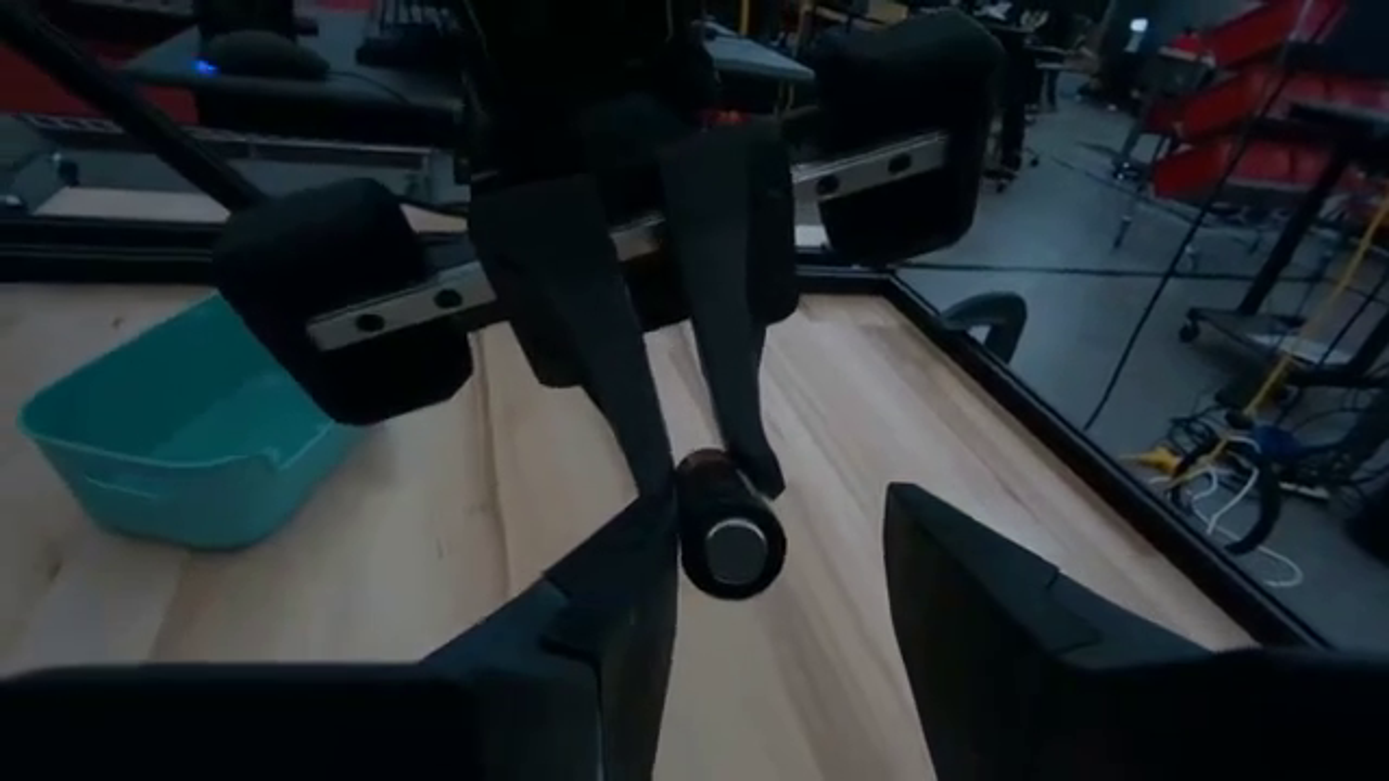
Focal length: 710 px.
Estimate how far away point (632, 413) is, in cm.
14.1
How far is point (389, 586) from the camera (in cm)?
31.9
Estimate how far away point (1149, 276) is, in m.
3.67
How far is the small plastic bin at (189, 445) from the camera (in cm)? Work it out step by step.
True size ≈ 11.8 cm
Edges: (102, 358), (282, 524)
Size in the image = √((282 - 102)² + (524 - 358)²) = 245 px
Depth = focal length · true size / size in the image = 710 · 11.8 / 245 = 34.2 cm
